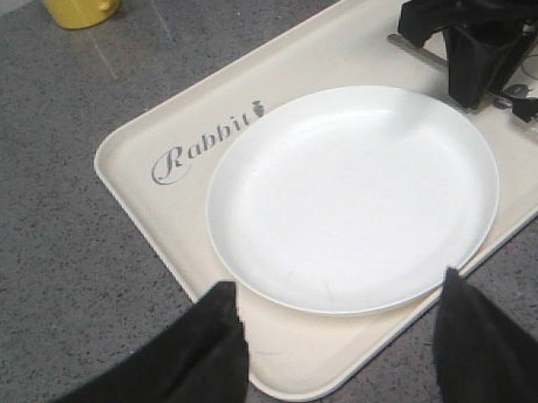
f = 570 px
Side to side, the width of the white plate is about 0.180m.
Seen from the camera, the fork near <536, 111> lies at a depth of 0.383m.
